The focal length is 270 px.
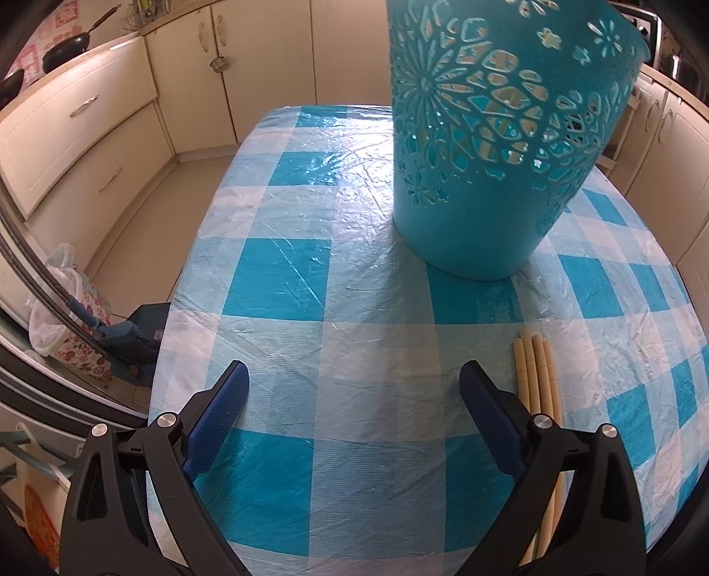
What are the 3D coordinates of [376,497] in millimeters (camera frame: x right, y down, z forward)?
(10, 84, 85)

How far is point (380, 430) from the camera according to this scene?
0.103 m

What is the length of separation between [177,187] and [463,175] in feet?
4.027

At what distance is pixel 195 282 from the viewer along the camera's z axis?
0.470 ft

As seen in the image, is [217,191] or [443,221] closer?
[443,221]

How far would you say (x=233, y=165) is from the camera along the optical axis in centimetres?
21.4

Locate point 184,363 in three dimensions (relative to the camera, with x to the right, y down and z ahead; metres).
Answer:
(-0.085, 0.038, 0.115)

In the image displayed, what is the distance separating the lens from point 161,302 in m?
0.637

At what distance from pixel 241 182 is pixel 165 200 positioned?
102.6 centimetres

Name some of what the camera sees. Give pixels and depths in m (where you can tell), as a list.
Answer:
- teal cut-out basket (487,177): 0.091 m
- plastic bag (46,334)
- blue-checked tablecloth (282,274): 0.148 m

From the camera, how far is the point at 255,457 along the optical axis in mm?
93

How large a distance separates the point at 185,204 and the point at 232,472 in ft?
3.466

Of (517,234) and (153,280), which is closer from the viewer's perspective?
(517,234)

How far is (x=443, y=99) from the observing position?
77 millimetres

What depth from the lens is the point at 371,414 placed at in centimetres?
10.7

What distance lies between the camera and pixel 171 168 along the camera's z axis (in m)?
1.023

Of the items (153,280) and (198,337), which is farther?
(153,280)

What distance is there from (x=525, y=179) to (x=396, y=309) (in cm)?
8.7
